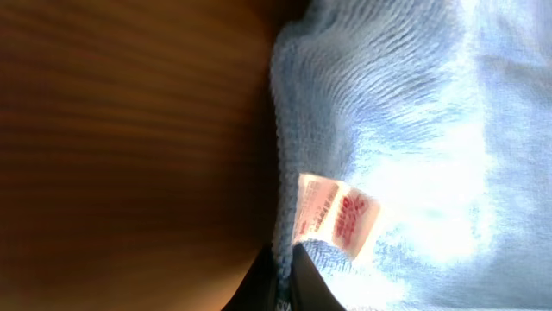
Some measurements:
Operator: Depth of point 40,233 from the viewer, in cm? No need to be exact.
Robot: 6 cm.
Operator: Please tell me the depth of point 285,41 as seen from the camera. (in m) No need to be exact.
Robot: 0.09 m.
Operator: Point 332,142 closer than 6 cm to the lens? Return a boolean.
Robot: False
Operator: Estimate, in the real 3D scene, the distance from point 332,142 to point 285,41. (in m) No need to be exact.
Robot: 0.04 m.
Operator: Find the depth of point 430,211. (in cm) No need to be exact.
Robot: 15 cm.
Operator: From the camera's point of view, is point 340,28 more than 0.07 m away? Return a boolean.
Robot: True
